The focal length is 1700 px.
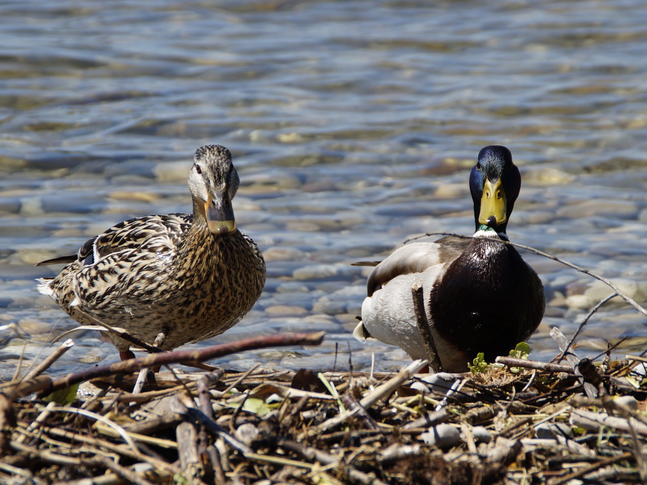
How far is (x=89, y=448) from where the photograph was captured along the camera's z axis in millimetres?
5521

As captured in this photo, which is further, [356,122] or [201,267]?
[356,122]

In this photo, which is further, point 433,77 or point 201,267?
point 433,77

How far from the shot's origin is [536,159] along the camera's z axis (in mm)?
18964

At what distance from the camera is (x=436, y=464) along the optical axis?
17.4 feet

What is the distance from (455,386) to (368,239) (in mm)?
8917

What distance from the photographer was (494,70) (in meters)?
24.9

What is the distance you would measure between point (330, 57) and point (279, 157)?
7070mm

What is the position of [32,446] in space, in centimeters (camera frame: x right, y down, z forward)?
(-95, 66, 553)

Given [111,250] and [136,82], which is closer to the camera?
[111,250]

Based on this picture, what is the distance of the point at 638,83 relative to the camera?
76.7 feet

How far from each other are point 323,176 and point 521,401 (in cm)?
1174

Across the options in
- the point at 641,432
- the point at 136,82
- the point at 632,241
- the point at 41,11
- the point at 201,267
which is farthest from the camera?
the point at 41,11

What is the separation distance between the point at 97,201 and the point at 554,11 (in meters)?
14.3

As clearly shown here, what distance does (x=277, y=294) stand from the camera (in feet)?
44.1

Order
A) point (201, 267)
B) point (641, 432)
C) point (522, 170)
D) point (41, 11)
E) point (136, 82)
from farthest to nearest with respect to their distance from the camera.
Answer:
point (41, 11) > point (136, 82) > point (522, 170) > point (201, 267) > point (641, 432)

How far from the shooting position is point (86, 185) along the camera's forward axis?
17.7 meters

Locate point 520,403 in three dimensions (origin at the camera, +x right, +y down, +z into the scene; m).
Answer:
(0.75, 0.61, 6.46)

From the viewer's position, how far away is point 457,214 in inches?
646

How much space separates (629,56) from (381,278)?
16204mm

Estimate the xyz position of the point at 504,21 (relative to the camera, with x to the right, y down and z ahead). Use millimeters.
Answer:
(3095, -3775, 28978)

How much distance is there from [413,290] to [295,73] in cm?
1773

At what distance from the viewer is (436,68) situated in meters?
25.0
